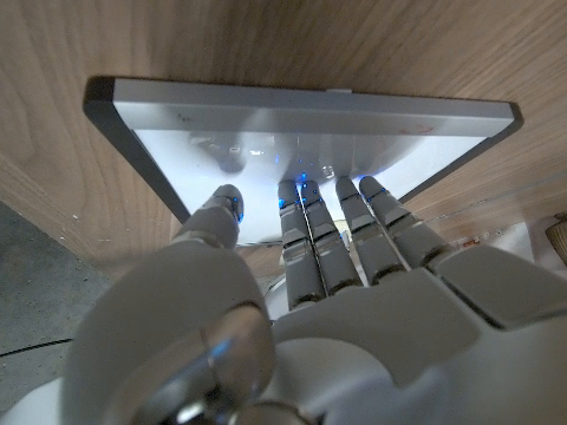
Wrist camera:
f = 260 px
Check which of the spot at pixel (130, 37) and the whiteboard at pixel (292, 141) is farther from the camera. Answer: the whiteboard at pixel (292, 141)
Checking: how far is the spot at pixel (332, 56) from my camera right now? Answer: around 10.8 centimeters
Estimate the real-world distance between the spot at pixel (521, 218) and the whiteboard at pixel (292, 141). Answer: around 53.3 centimeters
